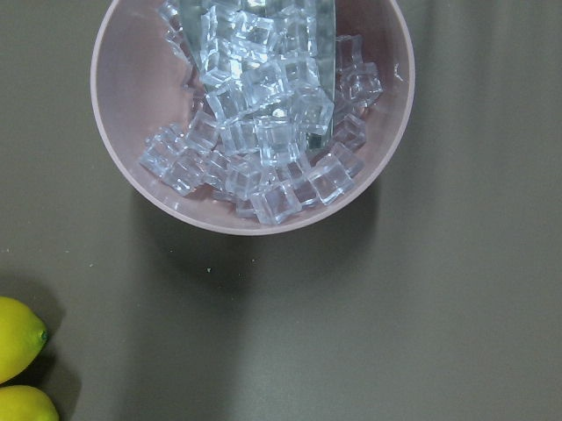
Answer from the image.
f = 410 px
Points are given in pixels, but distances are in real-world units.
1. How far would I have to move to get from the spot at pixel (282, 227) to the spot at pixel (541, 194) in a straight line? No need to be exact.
0.24m.
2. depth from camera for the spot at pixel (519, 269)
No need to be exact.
0.34m.
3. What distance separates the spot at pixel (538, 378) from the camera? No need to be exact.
0.33m.
